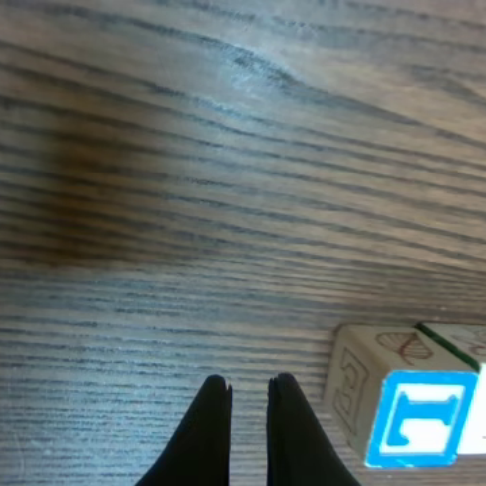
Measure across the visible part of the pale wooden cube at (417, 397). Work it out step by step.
True span ~ 4.3 cm
Endpoints: (325, 394), (471, 399)
Span in the image = sqrt((471 - 325)**2 + (399 - 394)**2) = 146 px
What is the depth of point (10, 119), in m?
0.107
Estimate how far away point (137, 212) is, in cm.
11.9
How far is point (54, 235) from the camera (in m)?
0.116
